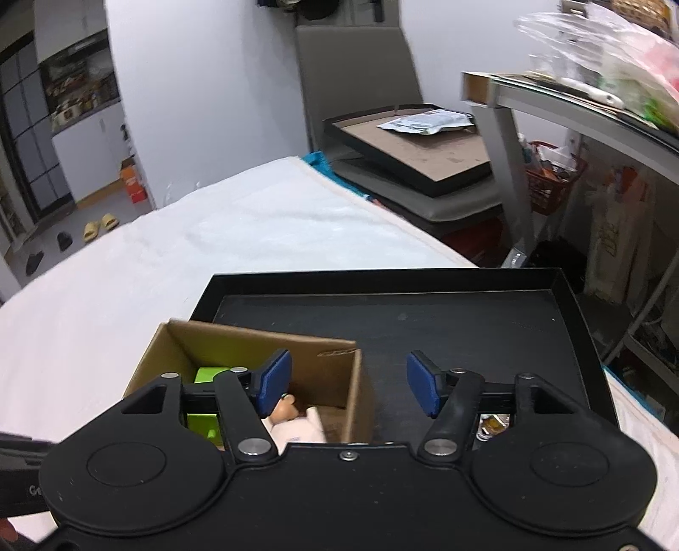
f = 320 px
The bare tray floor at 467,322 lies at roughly 12 inches from the camera.
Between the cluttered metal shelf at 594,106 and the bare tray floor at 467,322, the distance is 10 inches.
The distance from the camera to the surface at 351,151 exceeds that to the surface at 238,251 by 13 inches.
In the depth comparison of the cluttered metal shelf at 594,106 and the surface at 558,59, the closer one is the cluttered metal shelf at 594,106.
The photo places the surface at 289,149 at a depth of 63 inches.
